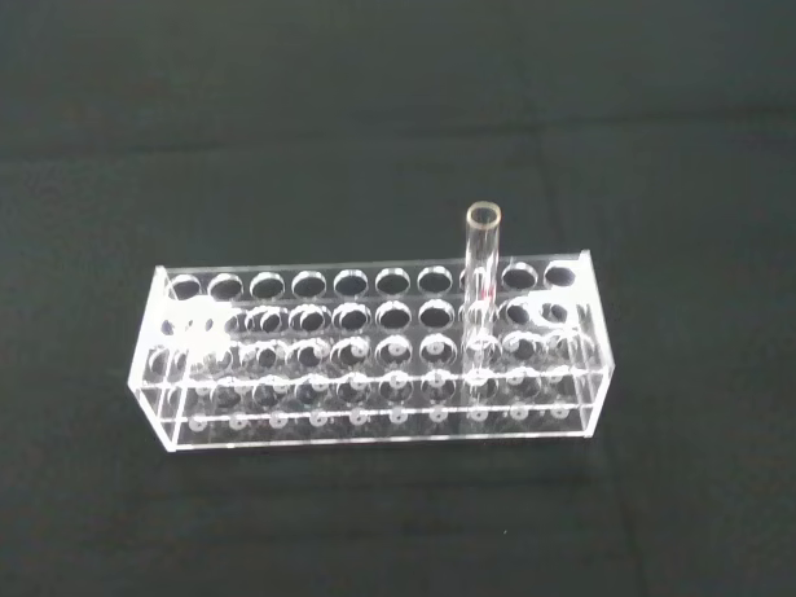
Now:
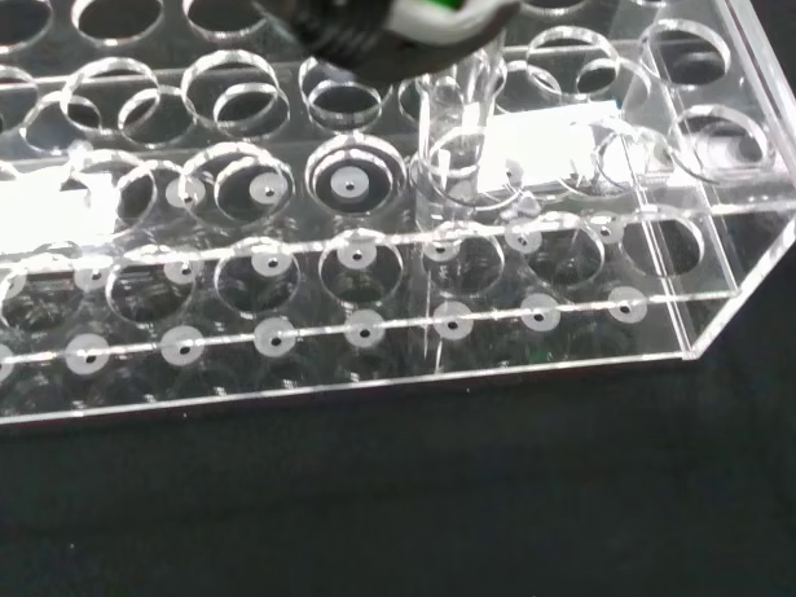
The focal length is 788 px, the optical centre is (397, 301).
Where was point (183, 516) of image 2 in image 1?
[358, 487]
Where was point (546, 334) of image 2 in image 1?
[522, 420]
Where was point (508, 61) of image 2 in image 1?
[500, 308]
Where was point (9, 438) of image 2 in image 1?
[285, 451]
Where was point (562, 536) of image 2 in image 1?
[520, 508]
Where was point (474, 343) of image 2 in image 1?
[488, 423]
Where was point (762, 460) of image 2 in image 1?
[615, 483]
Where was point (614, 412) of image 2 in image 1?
[549, 457]
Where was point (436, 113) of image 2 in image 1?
[470, 328]
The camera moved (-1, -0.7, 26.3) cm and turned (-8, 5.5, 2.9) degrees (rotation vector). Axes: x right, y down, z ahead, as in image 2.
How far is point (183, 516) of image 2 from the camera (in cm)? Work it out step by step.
Match in image 1: (358, 487)
Lens distortion: small
Corrected for the turn = (358, 487) rotated by (8, -5.5, -2.9) degrees = (290, 379)
Shift in y = 379 − 516 = -137 px
Pixels from centre = 379 − 301 = 78 px
Depth = (focal length × move down − pixels from centre × move ahead) / shift = (788 × (-0.7) − 78 × 26.3) / (-137) = (-551.6 − 2051.4) / (-137) = -2603 / (-137) = 19.0 cm
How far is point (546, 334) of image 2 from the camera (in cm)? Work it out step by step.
Match in image 1: (522, 420)
Lens distortion: small
Corrected for the turn = (522, 420) rotated by (8, -5.5, -2.9) degrees = (447, 304)
Shift in x = 447 − 546 = -99 px
Pixels from centre = 447 − 397 = 50 px
Depth = (focal length × move right − pixels from centre × move ahead) / shift = (788 × (-1) − 50 × 26.3) / (-99) = (-788 − 1315) / (-99) = -2103 / (-99) = 21.2 cm
